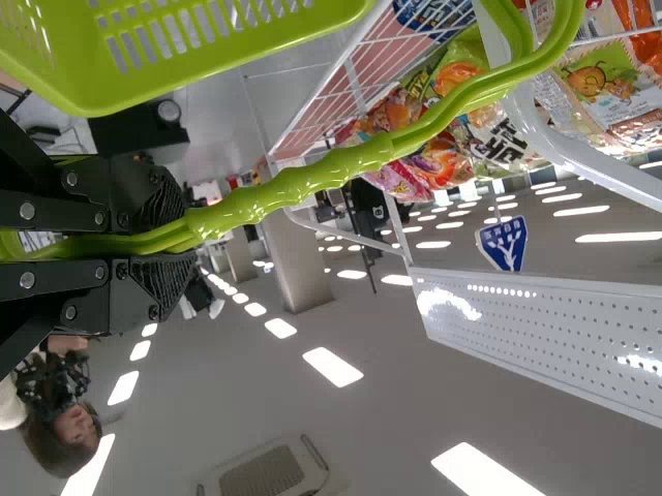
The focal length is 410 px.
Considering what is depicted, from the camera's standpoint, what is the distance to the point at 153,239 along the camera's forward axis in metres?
0.162

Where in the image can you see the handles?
(300,186)

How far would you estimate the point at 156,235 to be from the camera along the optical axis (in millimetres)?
163

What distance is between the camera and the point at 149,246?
161mm
